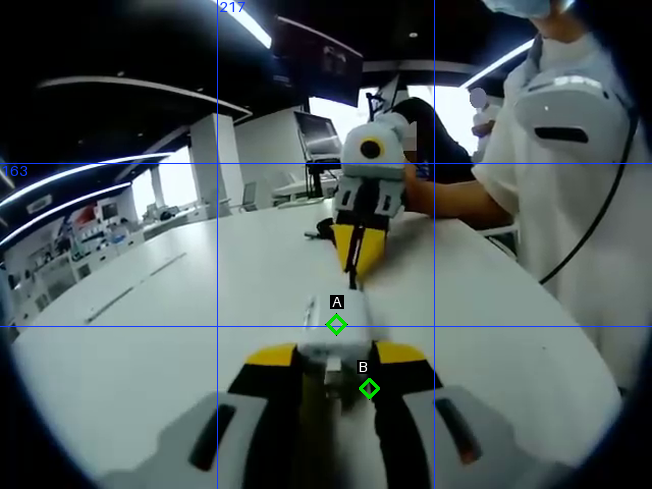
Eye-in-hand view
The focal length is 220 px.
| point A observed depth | 4.0 inches |
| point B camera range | 3.7 inches |
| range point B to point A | 1.6 inches |
